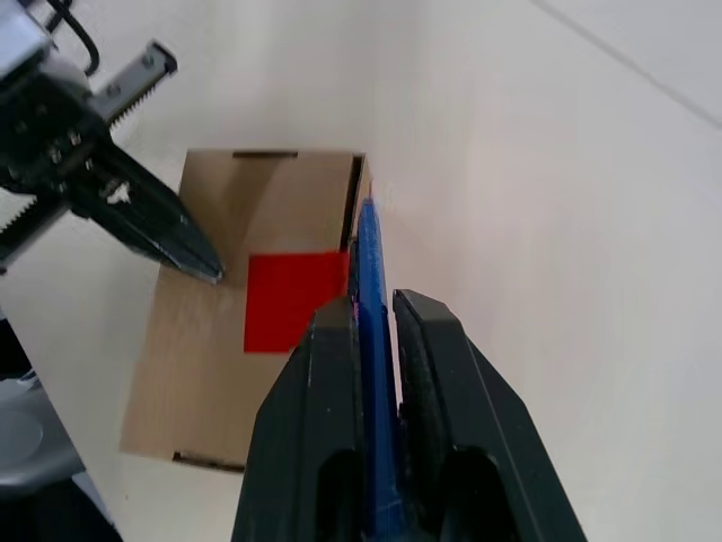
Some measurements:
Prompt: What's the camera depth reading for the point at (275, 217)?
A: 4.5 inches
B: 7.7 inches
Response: B

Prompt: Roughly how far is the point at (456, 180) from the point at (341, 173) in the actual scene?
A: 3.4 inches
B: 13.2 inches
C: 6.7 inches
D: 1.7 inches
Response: A

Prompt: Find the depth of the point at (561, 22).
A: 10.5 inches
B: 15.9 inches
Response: A

